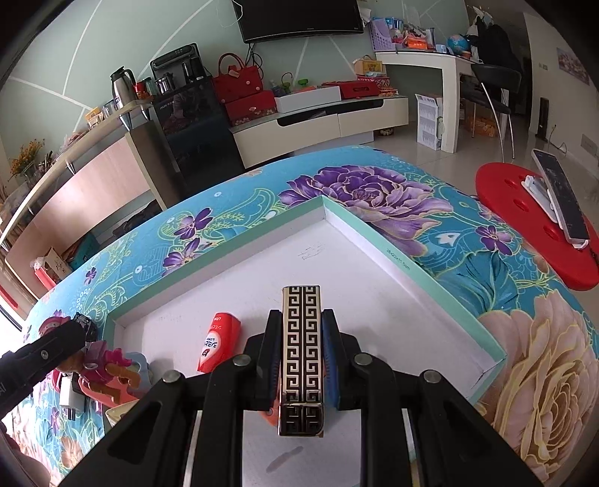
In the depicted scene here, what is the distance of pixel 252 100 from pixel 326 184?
1215 millimetres

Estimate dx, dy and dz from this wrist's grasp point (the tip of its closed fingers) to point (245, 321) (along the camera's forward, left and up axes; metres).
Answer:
(0.059, 0.047, -0.018)

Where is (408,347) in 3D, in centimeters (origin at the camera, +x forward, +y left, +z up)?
(14.0, -7.8, -6.3)

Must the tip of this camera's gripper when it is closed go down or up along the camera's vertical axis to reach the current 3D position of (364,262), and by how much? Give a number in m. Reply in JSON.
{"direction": "up", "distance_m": 0.032}

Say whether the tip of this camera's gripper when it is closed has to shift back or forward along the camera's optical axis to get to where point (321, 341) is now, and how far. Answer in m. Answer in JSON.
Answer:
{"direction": "back", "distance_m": 0.024}

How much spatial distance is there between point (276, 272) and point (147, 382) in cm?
16.1

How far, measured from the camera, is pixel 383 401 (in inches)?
2.22

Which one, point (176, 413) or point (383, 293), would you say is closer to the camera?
point (176, 413)

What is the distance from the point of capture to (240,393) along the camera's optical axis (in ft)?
0.216

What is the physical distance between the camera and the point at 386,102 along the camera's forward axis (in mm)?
1247

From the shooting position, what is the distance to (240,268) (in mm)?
233

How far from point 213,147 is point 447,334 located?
4.102 feet

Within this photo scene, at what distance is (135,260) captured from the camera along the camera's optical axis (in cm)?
29.1

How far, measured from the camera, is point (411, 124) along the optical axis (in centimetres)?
167.0

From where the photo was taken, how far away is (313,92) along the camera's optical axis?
1118 millimetres

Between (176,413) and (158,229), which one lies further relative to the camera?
(158,229)

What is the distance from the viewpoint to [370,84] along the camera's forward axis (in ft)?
4.064

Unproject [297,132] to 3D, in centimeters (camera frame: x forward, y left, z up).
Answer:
(120.2, 0.4, 73.1)

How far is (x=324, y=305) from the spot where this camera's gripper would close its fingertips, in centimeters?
5.6

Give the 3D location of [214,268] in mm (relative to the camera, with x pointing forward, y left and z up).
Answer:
(229, 88, -11)

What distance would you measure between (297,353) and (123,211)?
1.799 metres

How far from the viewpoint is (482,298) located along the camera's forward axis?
5.59 inches

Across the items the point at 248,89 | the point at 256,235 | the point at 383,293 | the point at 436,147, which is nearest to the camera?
the point at 383,293

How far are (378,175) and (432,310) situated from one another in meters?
0.220

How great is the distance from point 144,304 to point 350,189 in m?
0.290

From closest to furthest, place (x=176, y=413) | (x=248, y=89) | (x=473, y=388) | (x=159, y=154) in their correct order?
(x=176, y=413) < (x=473, y=388) < (x=159, y=154) < (x=248, y=89)

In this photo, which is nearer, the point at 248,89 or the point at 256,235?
the point at 256,235
